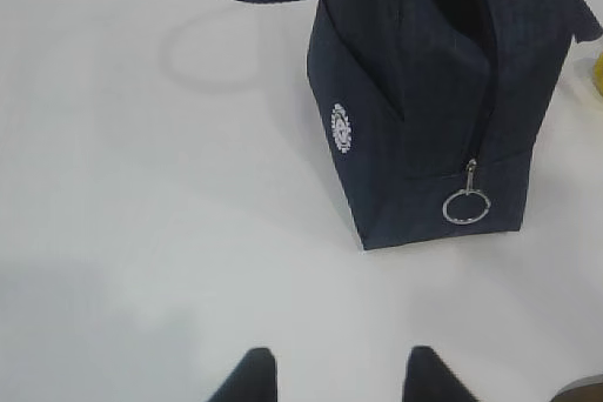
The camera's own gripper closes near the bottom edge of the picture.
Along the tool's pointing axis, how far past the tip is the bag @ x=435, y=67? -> 8.5 in.
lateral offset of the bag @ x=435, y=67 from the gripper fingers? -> 2.1 in right.
